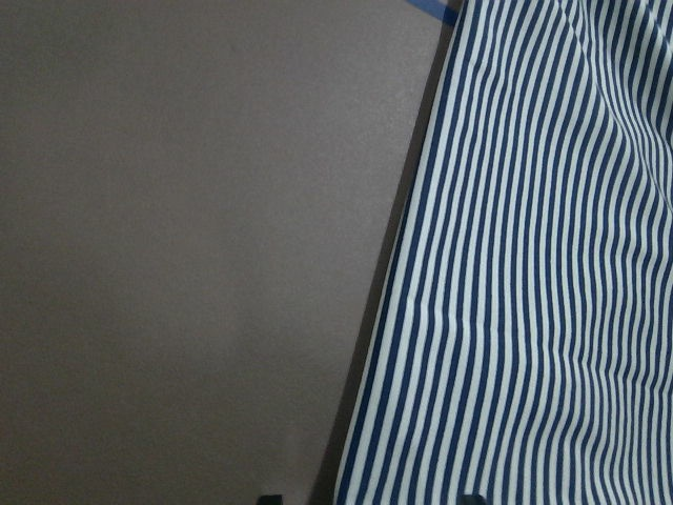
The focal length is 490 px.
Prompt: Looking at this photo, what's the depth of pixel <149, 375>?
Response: Along the camera's viewing axis, pixel <149, 375> is 15.0cm out.

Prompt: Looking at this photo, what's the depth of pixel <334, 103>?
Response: Along the camera's viewing axis, pixel <334, 103> is 19.6cm out.

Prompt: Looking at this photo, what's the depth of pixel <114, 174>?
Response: Along the camera's viewing axis, pixel <114, 174> is 15.9cm out.

